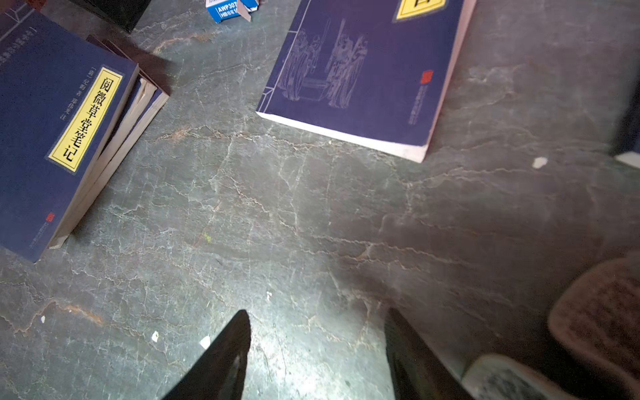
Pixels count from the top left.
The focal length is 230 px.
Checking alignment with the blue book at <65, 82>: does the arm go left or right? left
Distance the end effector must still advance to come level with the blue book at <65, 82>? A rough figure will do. 18 centimetres
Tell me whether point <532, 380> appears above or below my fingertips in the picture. below
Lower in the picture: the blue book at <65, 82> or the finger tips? the finger tips
